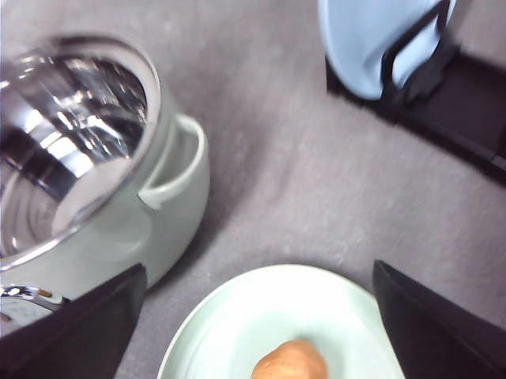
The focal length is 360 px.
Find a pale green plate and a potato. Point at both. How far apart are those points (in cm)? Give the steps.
Pale green plate: pixel (271, 305), depth ≈ 30.9 cm
Potato: pixel (296, 359), depth ≈ 24.1 cm
Offset in the image plane ≈ 1.9 cm
Depth offset = 30.9 - 24.1 = 6.8 cm
Distance = √(offset in the image plane² + depth offset²) = √(1.9² + 6.8²) = 7.1 cm
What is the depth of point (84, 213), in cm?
23.4
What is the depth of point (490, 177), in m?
0.331
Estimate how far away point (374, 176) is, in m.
0.360
